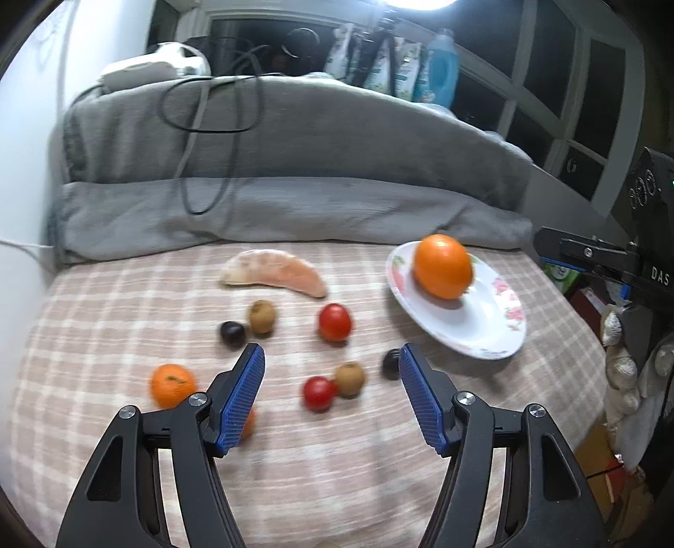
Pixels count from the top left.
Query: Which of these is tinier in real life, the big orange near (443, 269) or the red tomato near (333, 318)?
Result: The red tomato.
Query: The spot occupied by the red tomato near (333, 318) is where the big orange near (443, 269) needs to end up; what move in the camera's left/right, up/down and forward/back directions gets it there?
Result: Left: 11.3 centimeters, down: 4.3 centimeters, back: 3.7 centimeters.
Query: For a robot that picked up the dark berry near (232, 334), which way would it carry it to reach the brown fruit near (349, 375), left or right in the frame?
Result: Right.
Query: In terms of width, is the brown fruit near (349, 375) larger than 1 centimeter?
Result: Yes.
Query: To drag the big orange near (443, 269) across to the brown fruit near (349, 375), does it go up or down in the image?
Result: Down.
